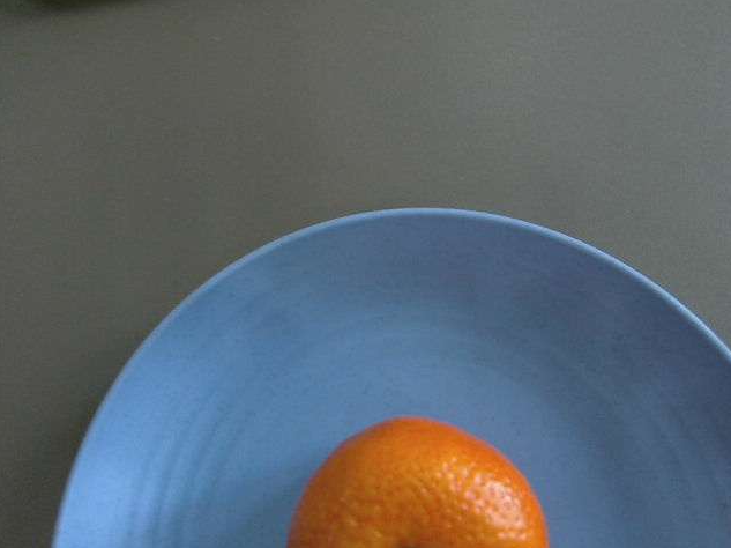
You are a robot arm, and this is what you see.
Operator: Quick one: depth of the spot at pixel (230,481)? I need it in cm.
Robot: 18.9 cm.
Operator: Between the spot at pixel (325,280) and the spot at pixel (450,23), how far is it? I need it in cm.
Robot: 12.8 cm.
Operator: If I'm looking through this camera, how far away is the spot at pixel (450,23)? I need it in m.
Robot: 0.230 m.
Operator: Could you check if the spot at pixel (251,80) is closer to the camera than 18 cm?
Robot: Nope.
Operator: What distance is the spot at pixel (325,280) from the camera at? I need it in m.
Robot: 0.188 m.
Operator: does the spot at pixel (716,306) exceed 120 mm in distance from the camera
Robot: Yep.
